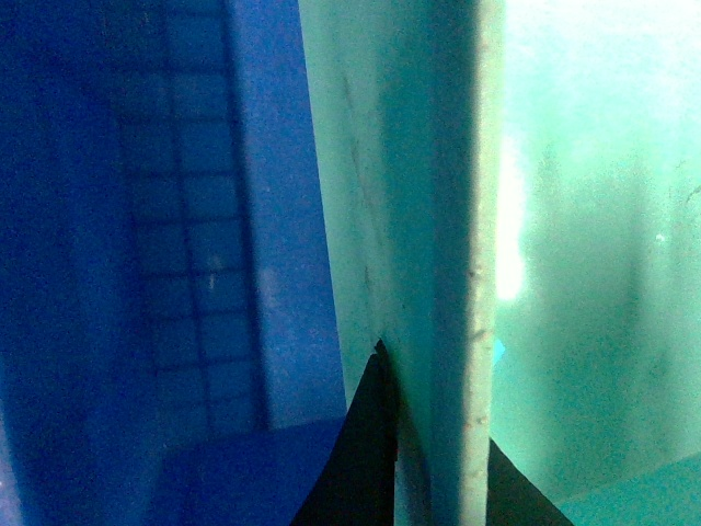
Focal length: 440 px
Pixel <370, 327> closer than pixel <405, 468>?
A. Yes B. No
B. No

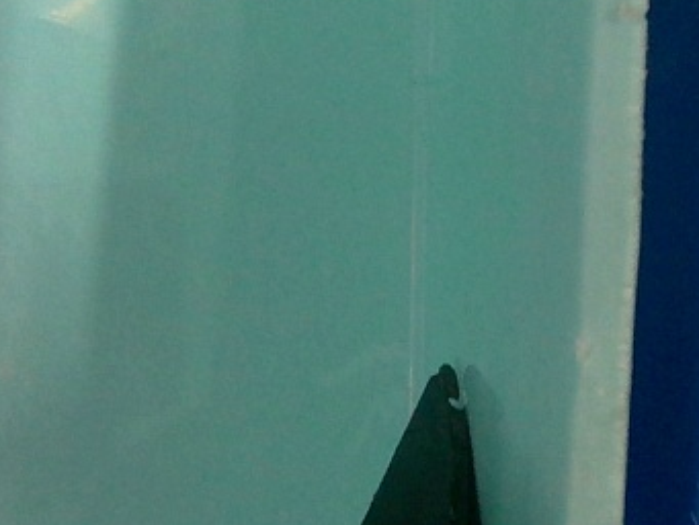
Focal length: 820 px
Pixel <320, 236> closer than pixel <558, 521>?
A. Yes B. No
B. No

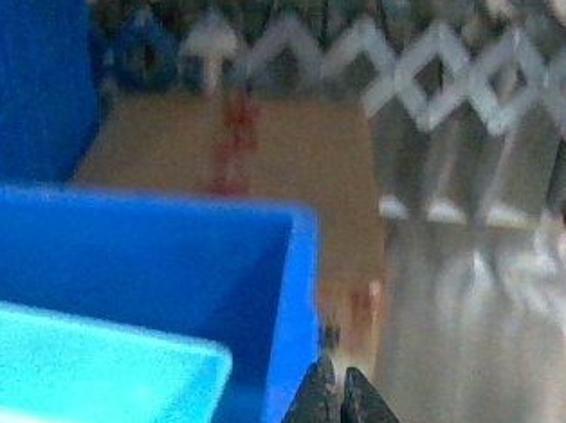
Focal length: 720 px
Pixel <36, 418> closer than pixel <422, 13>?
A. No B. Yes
B. Yes

